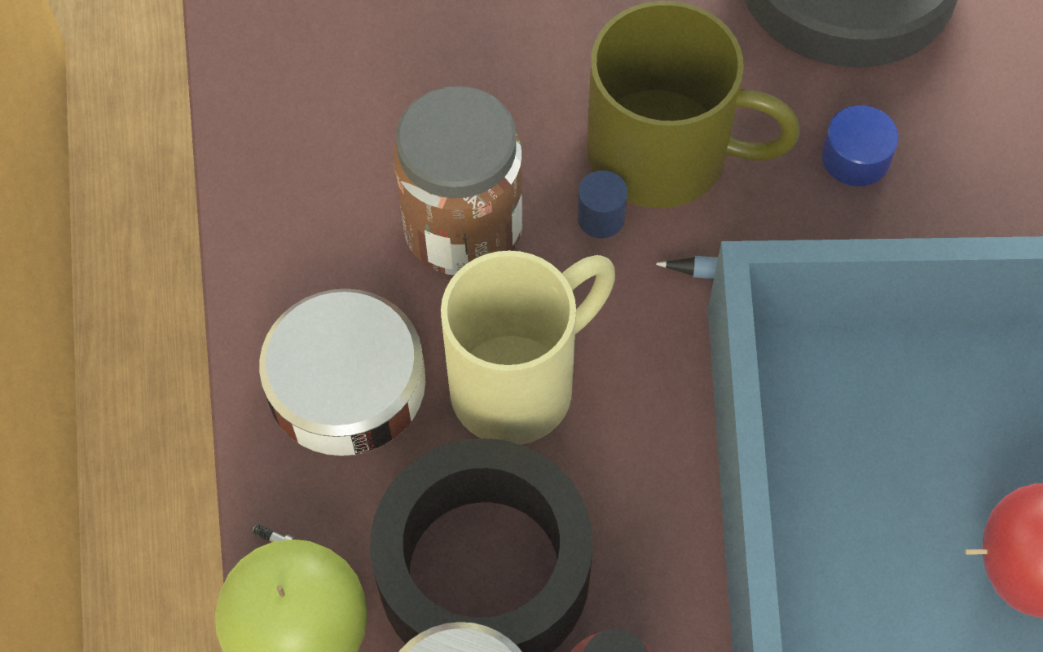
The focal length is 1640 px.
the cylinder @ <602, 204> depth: 90 centimetres
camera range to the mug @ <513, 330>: 88 centimetres
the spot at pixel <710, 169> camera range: 91 centimetres
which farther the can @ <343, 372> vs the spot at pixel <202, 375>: the spot at pixel <202, 375>
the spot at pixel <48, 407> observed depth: 157 centimetres
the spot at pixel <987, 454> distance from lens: 86 centimetres
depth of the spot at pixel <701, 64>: 92 centimetres
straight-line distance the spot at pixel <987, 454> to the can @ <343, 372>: 34 centimetres
